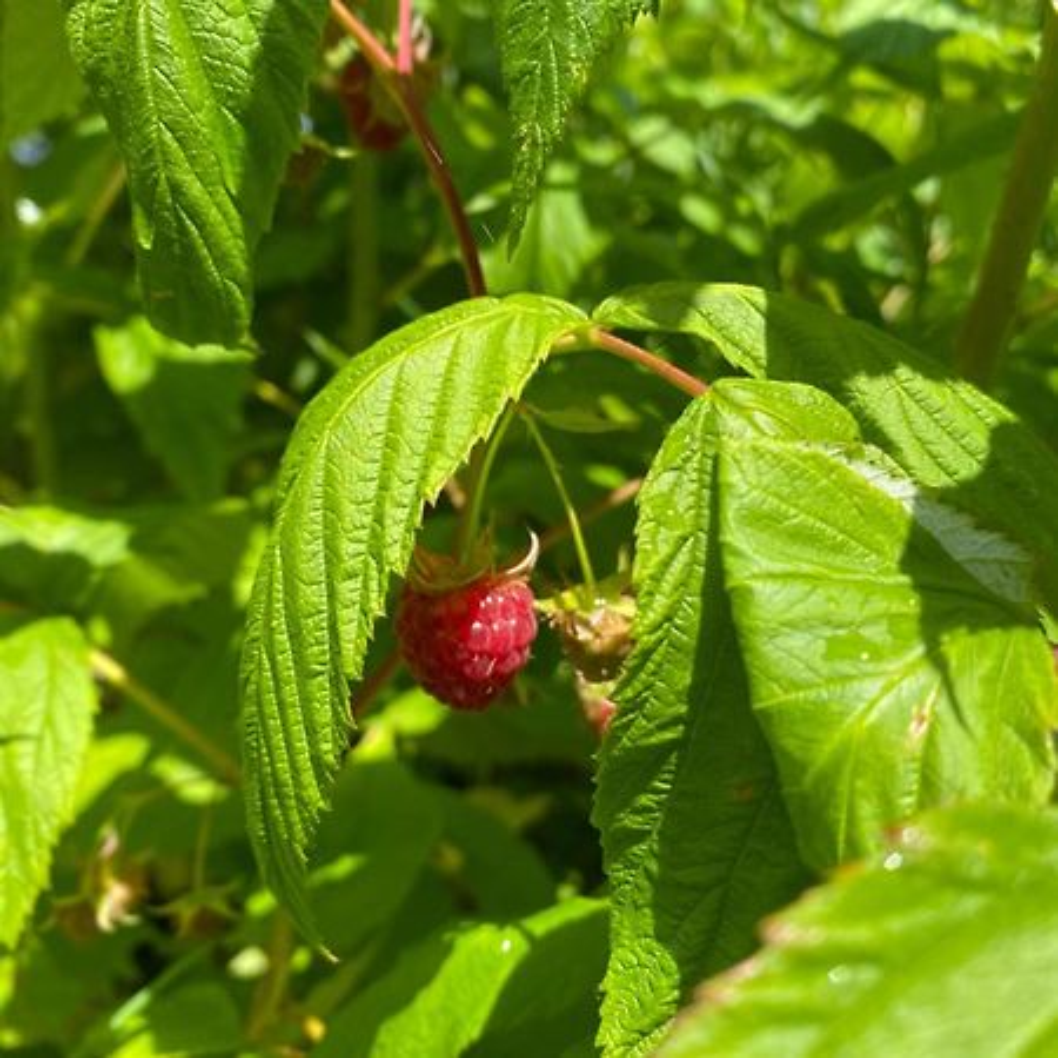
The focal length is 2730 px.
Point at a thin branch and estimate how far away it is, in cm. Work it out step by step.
Position in the image: (163, 713)
Edge pixels: (92, 654), (238, 777)
Apparent span = √((238 − 92)² + (777 − 654)²) = 191 px
True span ≈ 3.0 cm
Distance from the camera = focal length × true span ÷ apparent span = 2730 × 3.0 ÷ 191 = 42.9 cm
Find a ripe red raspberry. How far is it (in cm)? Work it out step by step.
Position in the image: (469, 638)
Edge pixels: (407, 666), (532, 605)
Apparent span = √((532 − 407)² + (666 − 605)²) = 139 px
True span ≈ 1.8 cm
Distance from the camera = focal length × true span ÷ apparent span = 2730 × 1.8 ÷ 139 = 35.4 cm
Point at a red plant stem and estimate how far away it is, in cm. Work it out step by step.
Position in the image: (647, 360)
Edge pixels: (588, 332), (706, 391)
Apparent span = √((706 − 588)² + (391 − 332)²) = 132 px
True span ≈ 1.6 cm
Distance from the camera = focal length × true span ÷ apparent span = 2730 × 1.6 ÷ 132 = 33.1 cm
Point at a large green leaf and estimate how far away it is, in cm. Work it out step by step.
Position in the image: (360, 541)
Edge pixels: (266, 880), (469, 302)
Apparent span = √((469 − 266)² + (880 − 302)²) = 613 px
True span ≈ 7.2 cm
Distance from the camera = focal length × true span ÷ apparent span = 2730 × 7.2 ÷ 613 = 32.1 cm
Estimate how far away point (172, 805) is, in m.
0.465
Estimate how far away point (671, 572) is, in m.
0.301
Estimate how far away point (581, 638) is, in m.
0.358
